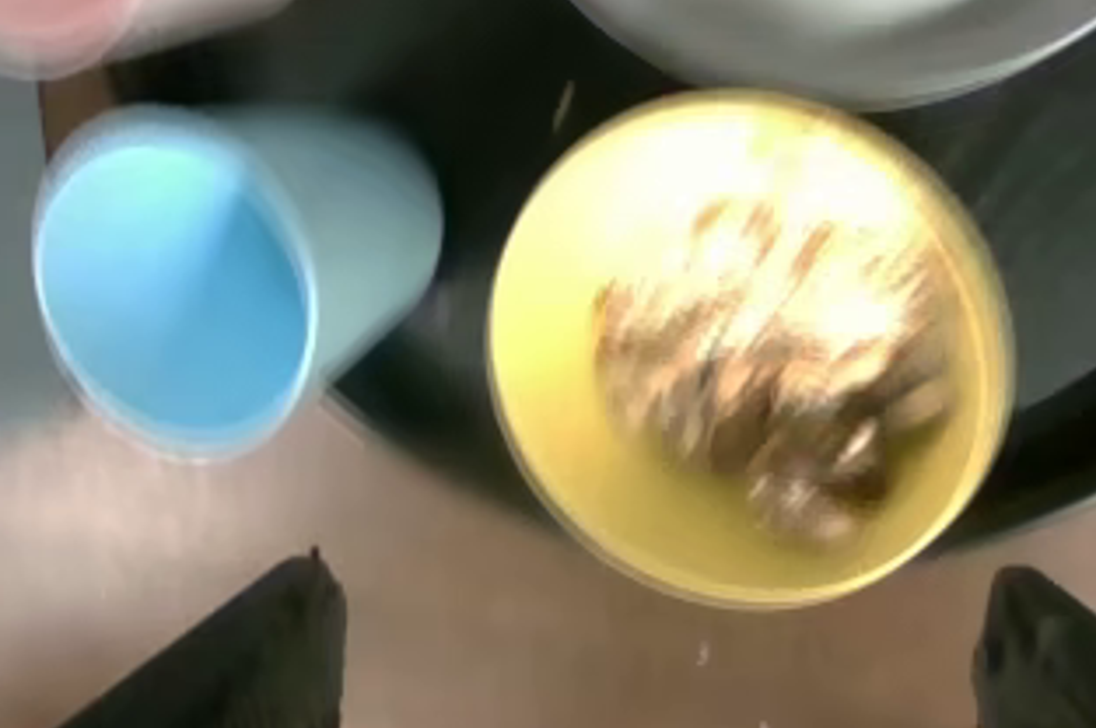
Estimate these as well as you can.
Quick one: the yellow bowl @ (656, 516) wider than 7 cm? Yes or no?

Yes.

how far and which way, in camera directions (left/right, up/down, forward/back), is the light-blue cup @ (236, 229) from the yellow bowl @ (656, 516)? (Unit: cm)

Left 11.2 cm, then up 7.3 cm, then forward 1.4 cm.

